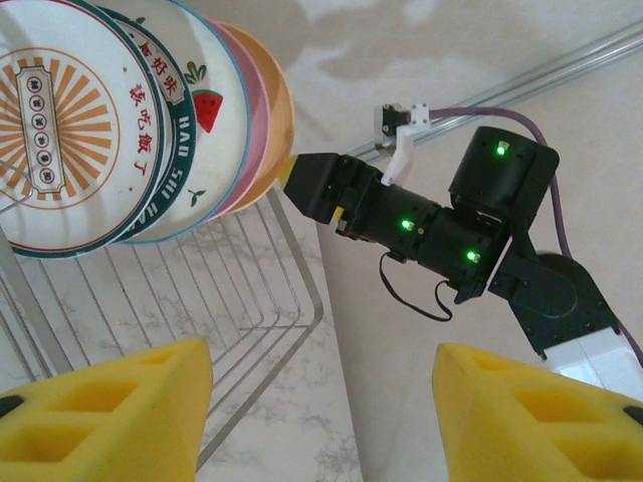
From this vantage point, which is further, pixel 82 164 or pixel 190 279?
pixel 190 279

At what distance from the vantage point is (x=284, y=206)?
74.6 cm

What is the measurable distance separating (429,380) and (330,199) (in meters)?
0.514

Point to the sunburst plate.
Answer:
[60, 121]

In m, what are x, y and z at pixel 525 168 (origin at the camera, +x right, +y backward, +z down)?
(0.148, -0.281, -0.051)

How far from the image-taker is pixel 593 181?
651 millimetres

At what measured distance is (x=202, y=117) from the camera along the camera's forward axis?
329mm

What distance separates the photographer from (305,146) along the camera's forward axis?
816 millimetres

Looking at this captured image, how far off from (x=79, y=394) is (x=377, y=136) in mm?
320

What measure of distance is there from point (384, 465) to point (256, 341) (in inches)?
16.13

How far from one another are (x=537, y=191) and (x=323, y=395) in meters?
0.502

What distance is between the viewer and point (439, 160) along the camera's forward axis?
2.594 feet

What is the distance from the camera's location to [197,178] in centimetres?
33.5

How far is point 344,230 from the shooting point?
1.102ft

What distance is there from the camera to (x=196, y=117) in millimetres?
329

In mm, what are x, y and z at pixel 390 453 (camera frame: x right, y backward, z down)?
(130, -724, 397)

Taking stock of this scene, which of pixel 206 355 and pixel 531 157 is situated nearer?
pixel 206 355

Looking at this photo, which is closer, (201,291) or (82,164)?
(82,164)
